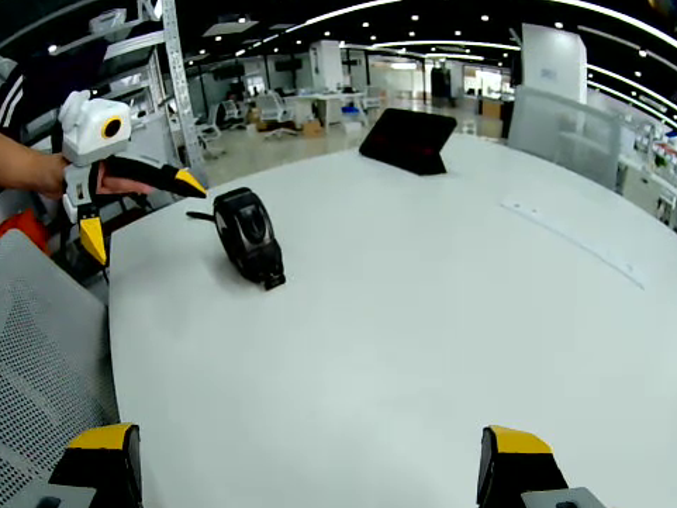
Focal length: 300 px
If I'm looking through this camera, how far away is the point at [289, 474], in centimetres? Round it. 14 cm
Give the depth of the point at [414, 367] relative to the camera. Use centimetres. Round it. 20 cm
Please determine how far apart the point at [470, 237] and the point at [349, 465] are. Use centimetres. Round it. 31 cm
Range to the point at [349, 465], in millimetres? 145 mm
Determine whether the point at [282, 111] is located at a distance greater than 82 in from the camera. yes
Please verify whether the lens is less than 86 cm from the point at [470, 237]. yes
